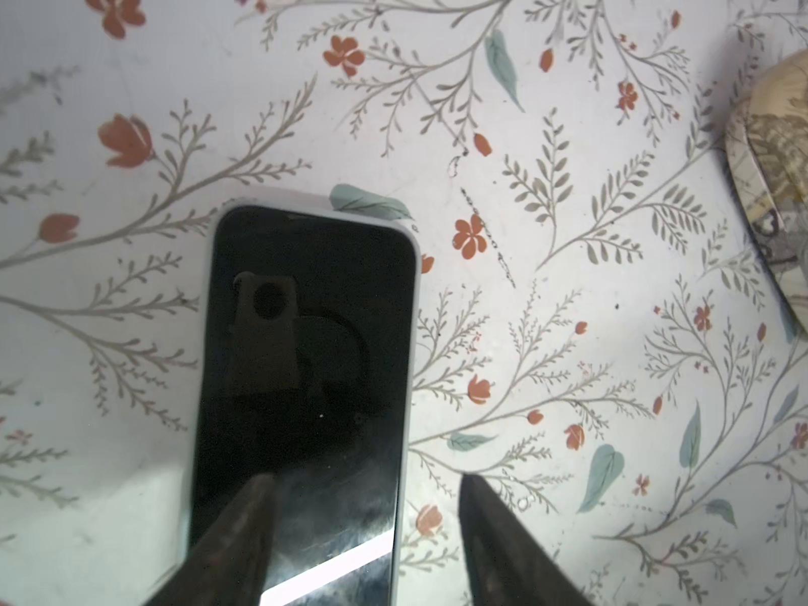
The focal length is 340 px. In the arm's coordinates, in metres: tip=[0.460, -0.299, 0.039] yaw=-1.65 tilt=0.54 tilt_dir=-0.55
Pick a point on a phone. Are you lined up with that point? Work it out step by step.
Phone: pixel (306, 390)
Where the gripper would land: (355, 457)
Offset right in the image ≈ -0.017 m
Offset up in the image ≈ 0.023 m
Image right, in the arm's axes = (cos(yaw), sin(yaw)) = (cos(-1.65), sin(-1.65)) = (-0.079, -0.997)
Image up, in the arm's axes = (-sin(yaw), cos(yaw)) = (0.997, -0.079)
Move = offset right · image right + offset up · image up = -0.017 · (-0.079, -0.997) + 0.023 · (0.997, -0.079) = (0.024, 0.015) m
Goal = tip + move = (0.460, -0.299) + (0.024, 0.015) = (0.484, -0.284) m
Distance to move = √(0.024² + 0.015²) = 0.028 m
Lined up (within 0.02 m)? 0.028 ≥ 0.02, so no
